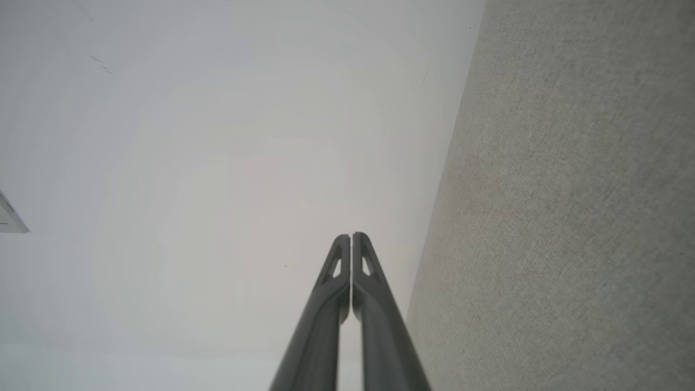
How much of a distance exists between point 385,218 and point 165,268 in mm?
616

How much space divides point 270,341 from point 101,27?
93.3 cm

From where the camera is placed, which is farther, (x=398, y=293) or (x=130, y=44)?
(x=398, y=293)

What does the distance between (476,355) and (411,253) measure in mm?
457

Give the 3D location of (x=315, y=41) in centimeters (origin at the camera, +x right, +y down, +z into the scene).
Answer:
(-5.7, -28.2, 49.2)

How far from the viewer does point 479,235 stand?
0.908 feet

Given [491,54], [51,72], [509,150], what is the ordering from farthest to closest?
[51,72] → [491,54] → [509,150]

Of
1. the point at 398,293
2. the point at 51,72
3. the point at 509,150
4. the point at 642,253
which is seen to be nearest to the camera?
the point at 642,253

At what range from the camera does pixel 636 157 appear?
0.129 meters

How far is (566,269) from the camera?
169 millimetres

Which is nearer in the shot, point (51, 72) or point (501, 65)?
point (501, 65)

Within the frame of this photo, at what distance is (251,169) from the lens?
612mm

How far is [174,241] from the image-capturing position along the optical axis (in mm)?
691

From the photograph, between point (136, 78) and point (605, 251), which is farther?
point (136, 78)

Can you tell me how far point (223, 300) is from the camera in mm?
776

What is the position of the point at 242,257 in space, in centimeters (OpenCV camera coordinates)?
(-27.9, 17.1, 72.3)

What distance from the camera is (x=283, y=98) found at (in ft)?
1.774

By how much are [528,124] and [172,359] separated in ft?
3.695

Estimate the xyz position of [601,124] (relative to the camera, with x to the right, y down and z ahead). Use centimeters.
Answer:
(14.6, -4.0, 14.7)

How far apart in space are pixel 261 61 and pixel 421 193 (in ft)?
1.452

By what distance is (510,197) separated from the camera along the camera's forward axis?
22.9 centimetres

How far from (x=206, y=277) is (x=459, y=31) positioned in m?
0.838

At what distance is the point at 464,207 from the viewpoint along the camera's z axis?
32.0 centimetres
